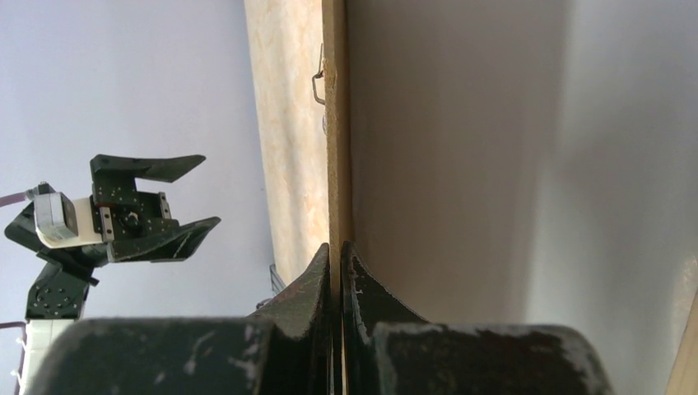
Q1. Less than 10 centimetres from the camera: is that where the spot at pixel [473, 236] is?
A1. No

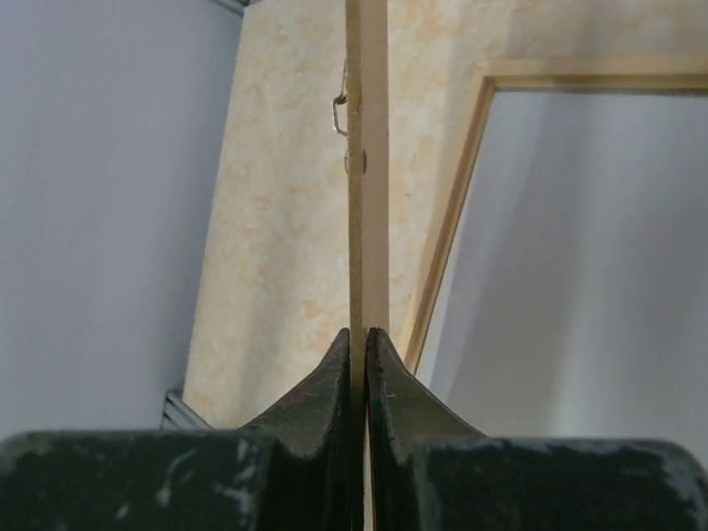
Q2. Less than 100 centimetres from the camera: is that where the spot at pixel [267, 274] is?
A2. Yes

